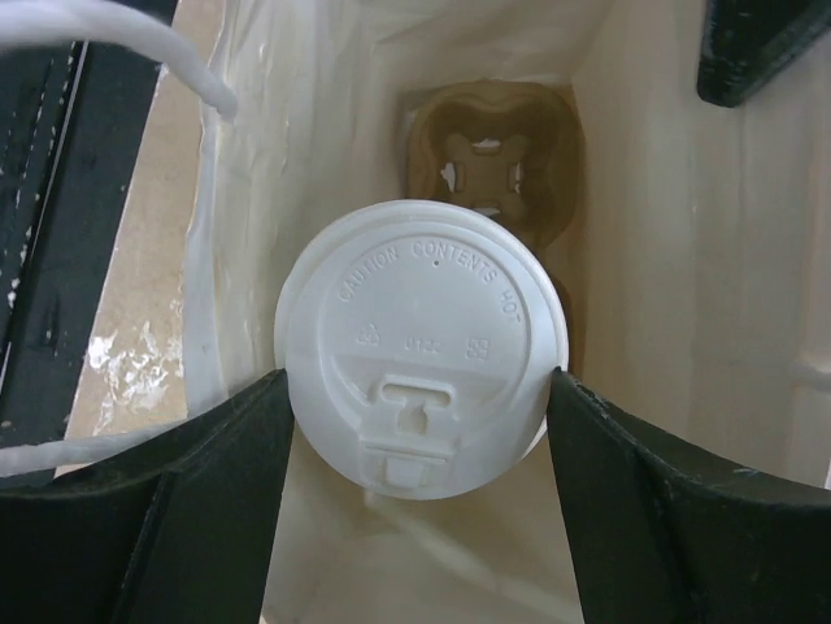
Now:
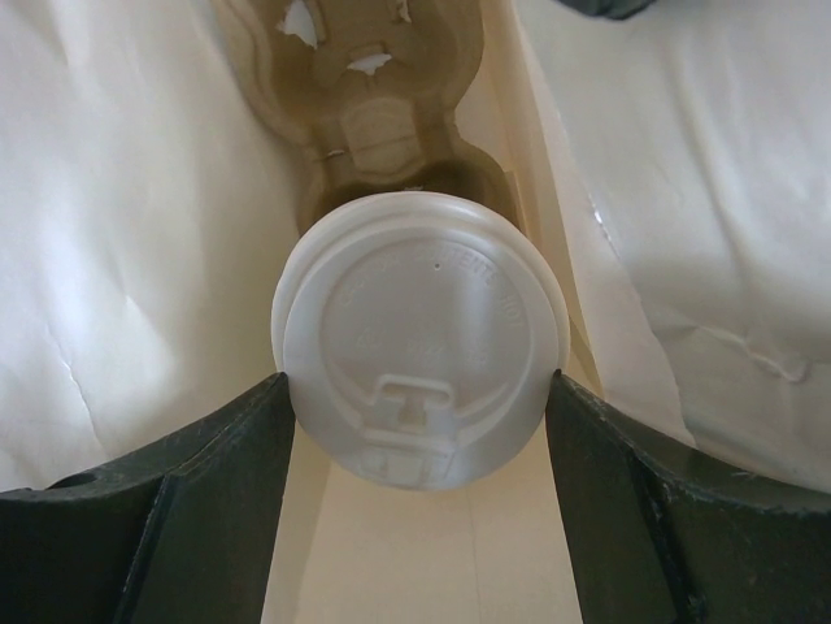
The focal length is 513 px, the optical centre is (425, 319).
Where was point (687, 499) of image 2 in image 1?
on the gripper
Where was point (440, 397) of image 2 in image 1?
moved
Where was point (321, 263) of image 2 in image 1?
moved
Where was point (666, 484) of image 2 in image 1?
on the gripper
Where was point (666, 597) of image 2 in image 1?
on the gripper
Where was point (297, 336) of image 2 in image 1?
moved
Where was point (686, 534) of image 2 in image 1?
on the gripper
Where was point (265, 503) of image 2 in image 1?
on the gripper
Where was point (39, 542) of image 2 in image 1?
on the gripper
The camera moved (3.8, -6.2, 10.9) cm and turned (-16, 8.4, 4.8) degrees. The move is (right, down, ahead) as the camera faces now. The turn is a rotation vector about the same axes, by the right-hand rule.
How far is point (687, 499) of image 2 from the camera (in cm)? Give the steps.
In image 1: it moves with the camera, so can't triangulate
Depth ≈ 6.6 cm
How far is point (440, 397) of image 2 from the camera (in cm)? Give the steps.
In image 1: it moved, so can't triangulate
Depth ≈ 14.3 cm
